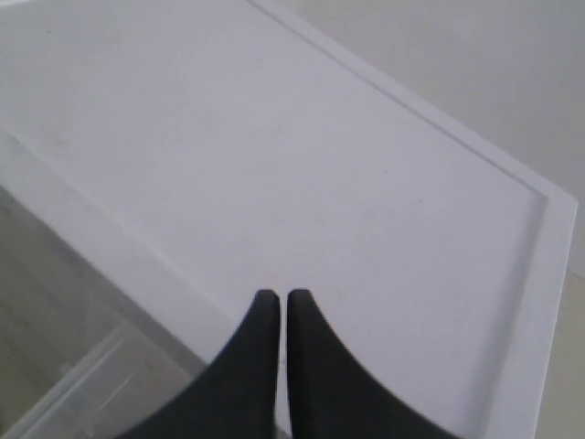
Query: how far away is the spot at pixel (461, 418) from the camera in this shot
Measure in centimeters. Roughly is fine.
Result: 18
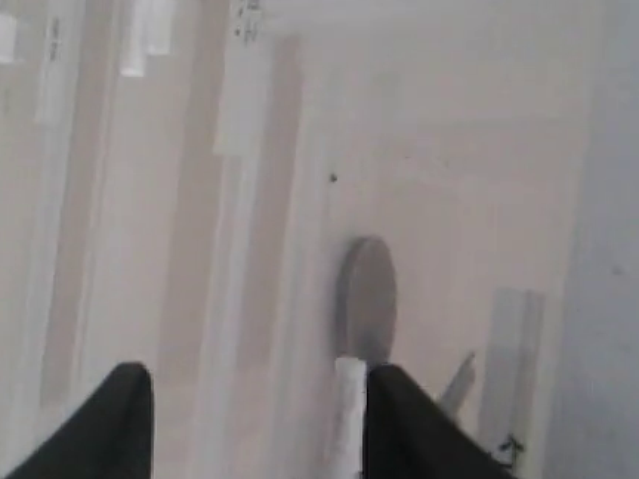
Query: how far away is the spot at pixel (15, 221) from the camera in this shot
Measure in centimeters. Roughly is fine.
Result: 27
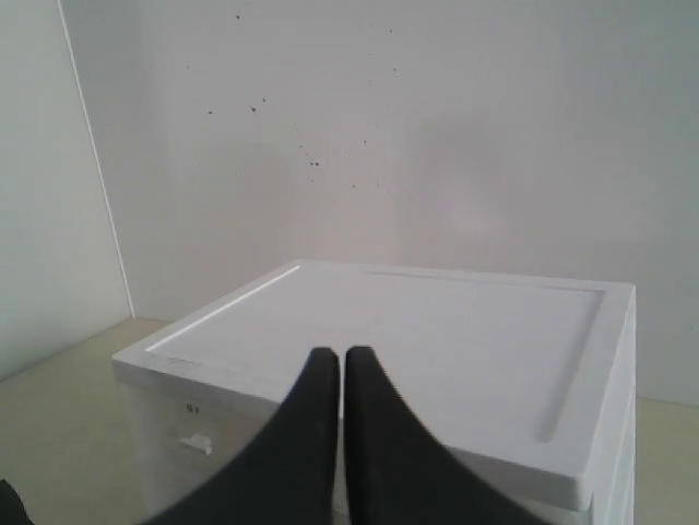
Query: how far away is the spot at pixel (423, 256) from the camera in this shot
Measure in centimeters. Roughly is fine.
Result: 77
